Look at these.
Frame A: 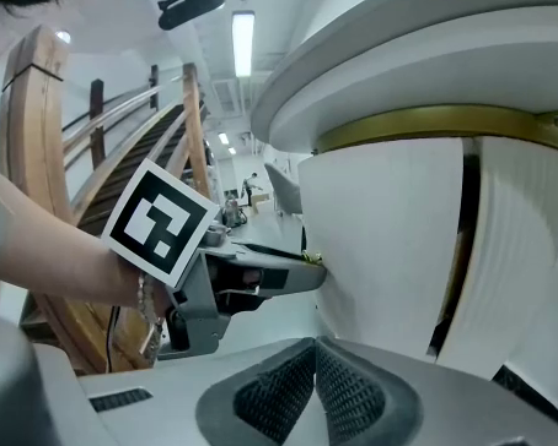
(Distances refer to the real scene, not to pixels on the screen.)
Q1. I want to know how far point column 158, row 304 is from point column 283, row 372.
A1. 5.5 in.

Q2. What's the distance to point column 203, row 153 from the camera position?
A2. 101.9 in.

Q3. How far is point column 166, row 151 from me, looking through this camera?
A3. 79.6 in.

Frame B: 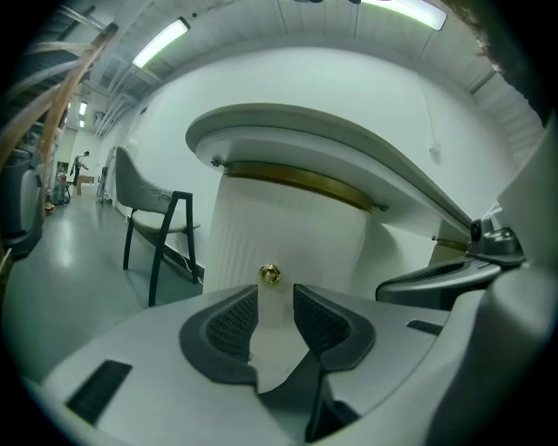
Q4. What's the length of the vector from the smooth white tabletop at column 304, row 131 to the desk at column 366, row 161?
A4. 2.8 in.

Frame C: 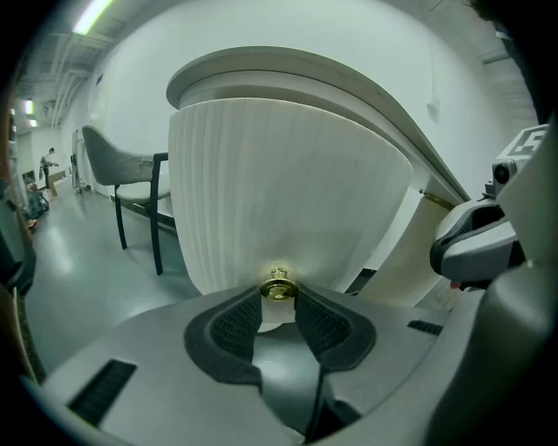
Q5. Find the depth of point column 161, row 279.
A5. 23.0 in.

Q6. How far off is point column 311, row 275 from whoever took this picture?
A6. 4.5 in.

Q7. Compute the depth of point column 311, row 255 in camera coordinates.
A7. 4.3 in.

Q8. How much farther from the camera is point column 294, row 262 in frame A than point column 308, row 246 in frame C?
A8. 2.8 in.

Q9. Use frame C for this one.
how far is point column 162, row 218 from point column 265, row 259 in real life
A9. 56.8 in.

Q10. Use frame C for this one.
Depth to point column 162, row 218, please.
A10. 40.5 in.

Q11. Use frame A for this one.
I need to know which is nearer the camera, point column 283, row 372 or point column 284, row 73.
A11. Point column 283, row 372.

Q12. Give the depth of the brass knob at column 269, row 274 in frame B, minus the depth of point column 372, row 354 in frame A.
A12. 3.9 in.

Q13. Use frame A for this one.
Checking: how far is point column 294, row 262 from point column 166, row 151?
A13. 95.7 in.

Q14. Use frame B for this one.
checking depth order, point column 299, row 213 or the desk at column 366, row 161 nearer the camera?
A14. The desk at column 366, row 161.

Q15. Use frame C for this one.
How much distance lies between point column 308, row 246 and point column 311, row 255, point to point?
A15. 0.4 in.

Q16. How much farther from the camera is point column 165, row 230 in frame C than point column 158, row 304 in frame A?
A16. 32.7 in.

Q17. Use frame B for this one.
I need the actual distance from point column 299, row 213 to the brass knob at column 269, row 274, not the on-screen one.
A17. 3.6 in.

